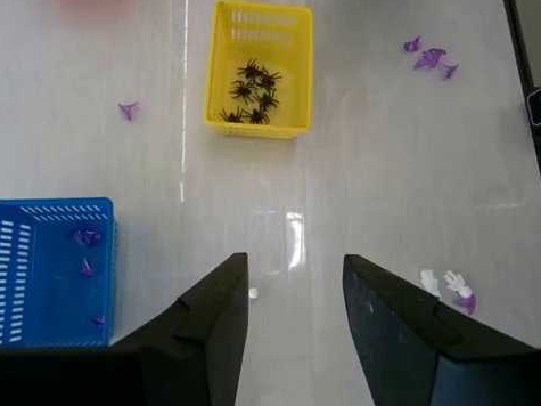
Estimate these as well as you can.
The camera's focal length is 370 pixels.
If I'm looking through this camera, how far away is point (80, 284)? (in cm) 38.5
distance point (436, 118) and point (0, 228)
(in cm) 50.3
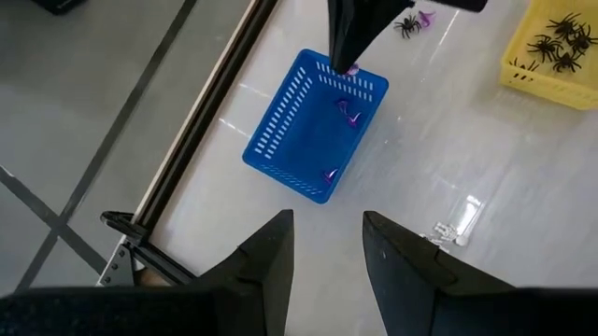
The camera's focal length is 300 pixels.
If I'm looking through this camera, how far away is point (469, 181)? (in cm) 33.6
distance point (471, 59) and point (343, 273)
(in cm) 29.7
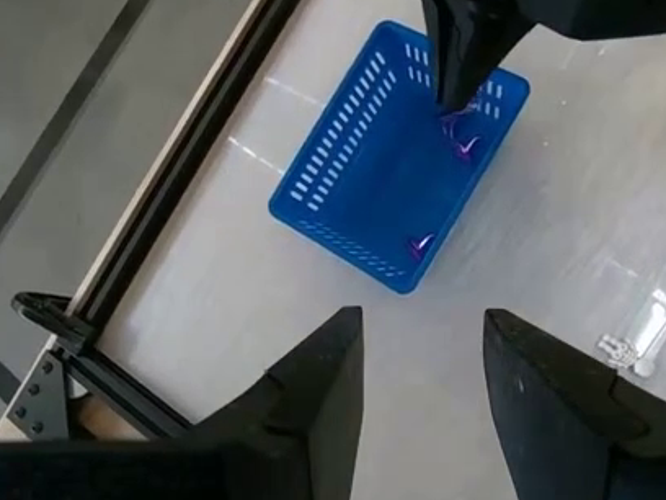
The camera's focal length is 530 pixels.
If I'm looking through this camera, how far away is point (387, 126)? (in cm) 39.2
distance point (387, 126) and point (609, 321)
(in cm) 20.5
